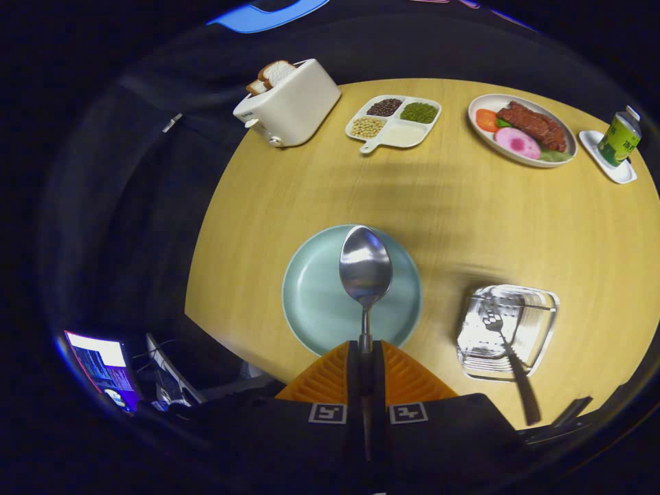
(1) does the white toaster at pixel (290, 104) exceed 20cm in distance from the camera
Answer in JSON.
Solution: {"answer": true}
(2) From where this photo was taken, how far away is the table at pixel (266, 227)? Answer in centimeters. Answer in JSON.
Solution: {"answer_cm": 41.4}
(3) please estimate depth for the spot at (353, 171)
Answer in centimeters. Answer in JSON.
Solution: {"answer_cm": 35.3}
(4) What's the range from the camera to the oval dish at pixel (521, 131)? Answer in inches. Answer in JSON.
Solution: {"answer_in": 8.3}
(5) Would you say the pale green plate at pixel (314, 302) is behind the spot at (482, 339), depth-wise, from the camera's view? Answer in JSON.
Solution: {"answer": true}
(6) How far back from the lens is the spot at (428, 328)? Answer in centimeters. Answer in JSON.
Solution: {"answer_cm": 23.8}
